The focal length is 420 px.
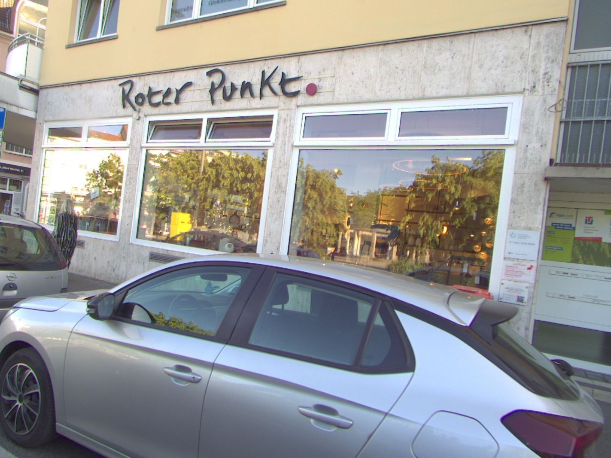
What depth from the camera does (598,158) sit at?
5.46 meters

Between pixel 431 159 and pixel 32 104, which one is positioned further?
pixel 32 104

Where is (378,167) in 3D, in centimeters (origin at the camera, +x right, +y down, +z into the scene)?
(199, -166, 1210)

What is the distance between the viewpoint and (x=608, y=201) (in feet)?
19.5

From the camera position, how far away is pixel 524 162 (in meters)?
5.58

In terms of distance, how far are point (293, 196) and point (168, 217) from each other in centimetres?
2821

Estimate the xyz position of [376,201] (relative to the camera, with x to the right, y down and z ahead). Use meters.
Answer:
(1.94, -0.72, 12.01)

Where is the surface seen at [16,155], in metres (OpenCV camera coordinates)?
(-17.50, -4.32, 24.48)

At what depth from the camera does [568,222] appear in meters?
6.10

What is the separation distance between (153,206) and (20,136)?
7690 millimetres

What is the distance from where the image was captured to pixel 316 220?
27.7m

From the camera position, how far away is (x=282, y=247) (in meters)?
7.04

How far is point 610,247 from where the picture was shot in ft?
22.2

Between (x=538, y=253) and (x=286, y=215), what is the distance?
360 cm

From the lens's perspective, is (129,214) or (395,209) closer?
(129,214)

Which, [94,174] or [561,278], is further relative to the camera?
[94,174]

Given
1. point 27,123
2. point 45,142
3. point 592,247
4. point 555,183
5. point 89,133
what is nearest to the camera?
point 555,183

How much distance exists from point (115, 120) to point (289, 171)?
4.67m

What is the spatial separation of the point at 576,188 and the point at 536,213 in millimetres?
850

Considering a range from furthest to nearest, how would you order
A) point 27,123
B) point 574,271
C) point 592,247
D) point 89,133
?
point 27,123 → point 89,133 → point 592,247 → point 574,271

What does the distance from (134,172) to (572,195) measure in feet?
25.3

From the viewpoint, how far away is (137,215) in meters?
8.62

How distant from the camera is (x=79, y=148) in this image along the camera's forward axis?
9538 millimetres
